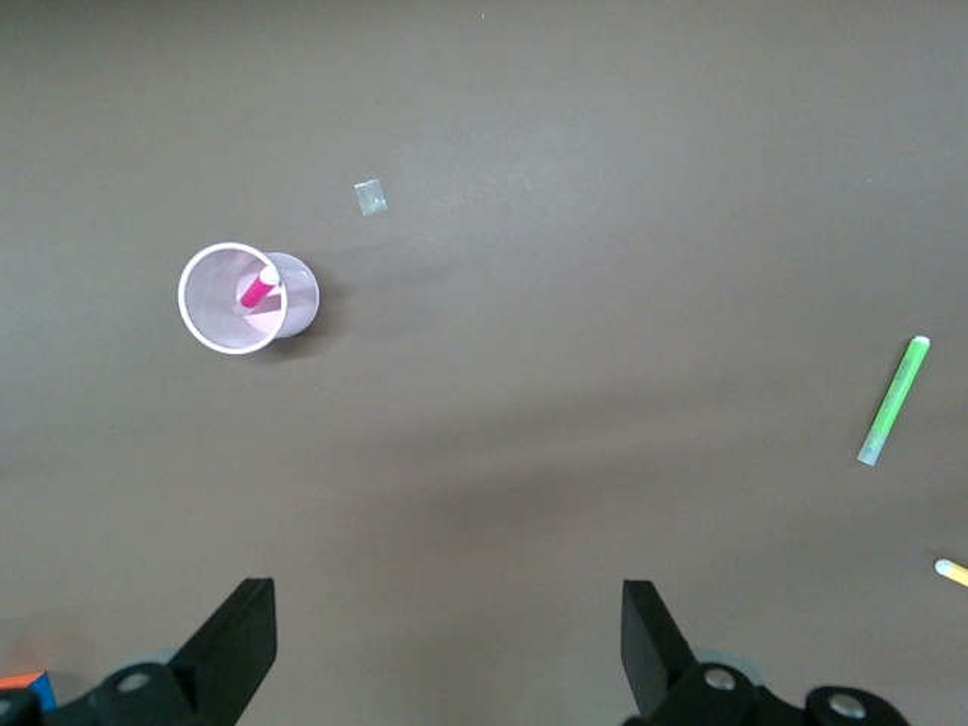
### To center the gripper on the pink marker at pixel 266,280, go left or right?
left

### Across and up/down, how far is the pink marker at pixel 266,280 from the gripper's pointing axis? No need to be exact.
18 cm left, then 11 cm up

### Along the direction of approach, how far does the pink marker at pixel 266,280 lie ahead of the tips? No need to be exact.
34 cm

